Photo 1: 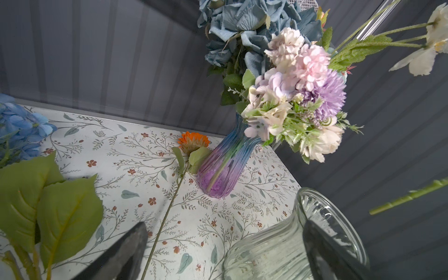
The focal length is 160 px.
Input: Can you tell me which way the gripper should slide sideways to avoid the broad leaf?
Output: right
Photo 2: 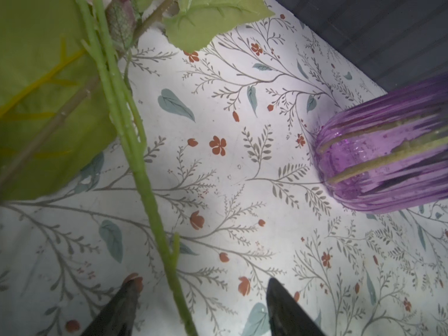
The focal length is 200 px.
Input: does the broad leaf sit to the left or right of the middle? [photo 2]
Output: left
